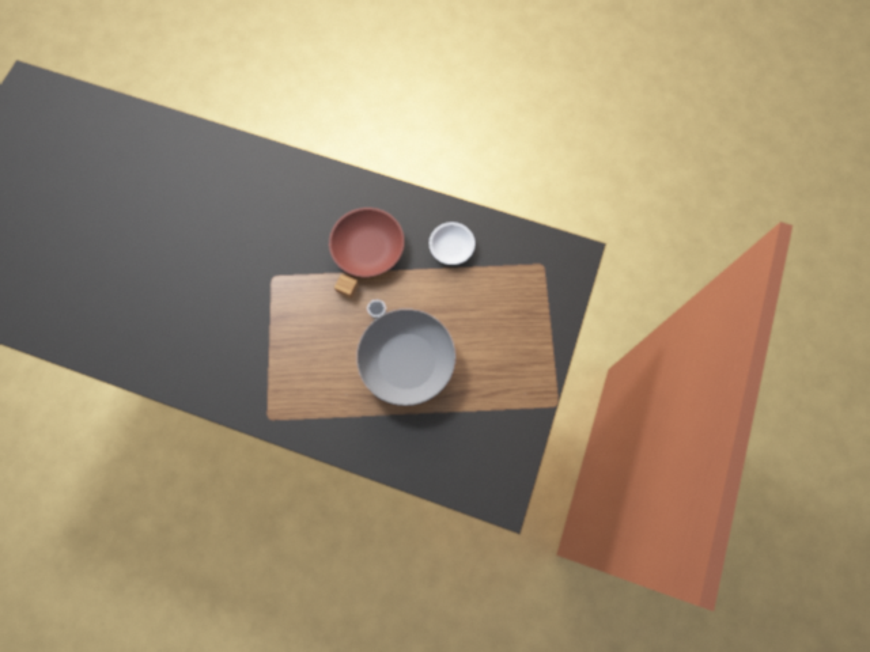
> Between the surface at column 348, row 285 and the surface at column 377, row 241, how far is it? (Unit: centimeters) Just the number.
11
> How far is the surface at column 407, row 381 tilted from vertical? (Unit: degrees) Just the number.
90
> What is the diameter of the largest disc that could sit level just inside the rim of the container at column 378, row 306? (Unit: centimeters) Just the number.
3
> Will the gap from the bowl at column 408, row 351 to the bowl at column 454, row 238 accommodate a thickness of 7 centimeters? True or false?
True.
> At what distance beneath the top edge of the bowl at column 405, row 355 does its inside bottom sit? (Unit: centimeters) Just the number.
4
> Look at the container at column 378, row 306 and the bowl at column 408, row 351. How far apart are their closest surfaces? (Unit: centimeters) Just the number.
1
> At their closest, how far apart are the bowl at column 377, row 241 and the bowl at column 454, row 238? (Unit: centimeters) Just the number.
5
